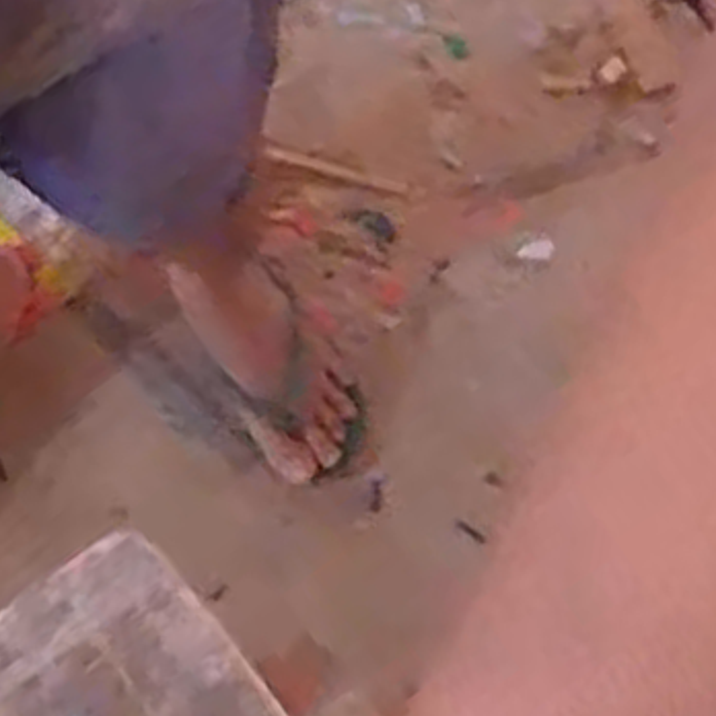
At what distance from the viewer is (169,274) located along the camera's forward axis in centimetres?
130.6

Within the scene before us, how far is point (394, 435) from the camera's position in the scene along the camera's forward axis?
1303 mm

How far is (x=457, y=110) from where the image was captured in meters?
1.39

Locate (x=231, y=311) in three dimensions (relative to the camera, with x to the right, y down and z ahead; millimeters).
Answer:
(-110, -40, 1309)

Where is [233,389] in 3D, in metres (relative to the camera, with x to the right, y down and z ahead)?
(-0.108, 0.028, 1.297)

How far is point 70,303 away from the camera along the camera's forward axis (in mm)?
1282

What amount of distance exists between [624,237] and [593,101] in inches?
5.20

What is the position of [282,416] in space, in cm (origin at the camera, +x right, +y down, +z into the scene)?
(-6.5, 5.1, 129.6)

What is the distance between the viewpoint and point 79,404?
128.8 centimetres

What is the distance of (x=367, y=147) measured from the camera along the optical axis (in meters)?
1.37

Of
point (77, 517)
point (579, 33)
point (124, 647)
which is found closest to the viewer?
point (124, 647)

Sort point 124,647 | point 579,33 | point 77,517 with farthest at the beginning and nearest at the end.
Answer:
point 579,33 > point 77,517 > point 124,647

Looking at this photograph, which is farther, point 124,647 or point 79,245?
point 79,245

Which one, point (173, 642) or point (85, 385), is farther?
point (85, 385)

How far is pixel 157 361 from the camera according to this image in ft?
4.28

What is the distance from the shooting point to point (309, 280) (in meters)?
1.33

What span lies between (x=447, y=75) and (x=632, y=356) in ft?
1.02

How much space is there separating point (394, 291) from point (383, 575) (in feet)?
0.84

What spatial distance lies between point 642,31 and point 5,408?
68.0 centimetres

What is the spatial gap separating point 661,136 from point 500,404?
0.961 ft

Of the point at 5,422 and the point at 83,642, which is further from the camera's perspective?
the point at 5,422

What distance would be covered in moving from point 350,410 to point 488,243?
20.6 centimetres

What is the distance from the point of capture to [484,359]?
1.34 m
